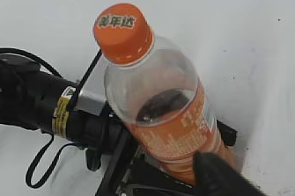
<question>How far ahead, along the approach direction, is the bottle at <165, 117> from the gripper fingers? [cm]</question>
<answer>about 12.1 cm</answer>
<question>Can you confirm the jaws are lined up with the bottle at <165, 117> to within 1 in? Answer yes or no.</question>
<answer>no</answer>
